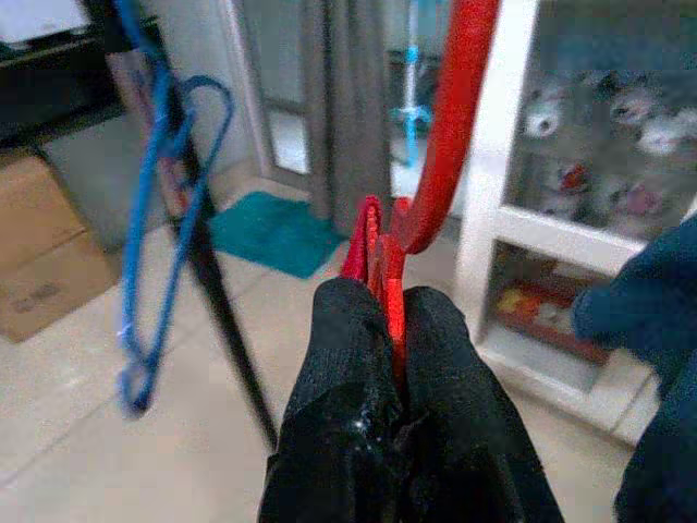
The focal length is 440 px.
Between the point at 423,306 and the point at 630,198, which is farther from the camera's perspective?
the point at 630,198

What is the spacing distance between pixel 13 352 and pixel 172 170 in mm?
1286

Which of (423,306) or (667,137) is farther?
(667,137)

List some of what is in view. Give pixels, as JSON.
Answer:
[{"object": "red hanger", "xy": [445, 121]}]

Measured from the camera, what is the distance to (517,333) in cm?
98.3

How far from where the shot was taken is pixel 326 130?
1153 millimetres

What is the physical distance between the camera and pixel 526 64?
1.929ft

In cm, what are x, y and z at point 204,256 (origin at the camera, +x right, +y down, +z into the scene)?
(-11.9, 0.0, 35.7)

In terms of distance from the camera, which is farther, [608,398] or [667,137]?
[608,398]

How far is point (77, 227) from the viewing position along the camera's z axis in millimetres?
1260

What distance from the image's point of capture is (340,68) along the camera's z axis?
1023mm

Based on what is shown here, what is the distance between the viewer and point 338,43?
1.00m

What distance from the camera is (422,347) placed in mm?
73

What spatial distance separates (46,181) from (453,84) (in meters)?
1.40

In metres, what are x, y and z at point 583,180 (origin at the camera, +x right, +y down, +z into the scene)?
(0.419, -0.138, 0.793)

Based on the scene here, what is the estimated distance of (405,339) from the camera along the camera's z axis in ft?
0.26

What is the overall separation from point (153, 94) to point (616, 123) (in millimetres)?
673

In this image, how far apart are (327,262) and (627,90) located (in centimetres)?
88.8
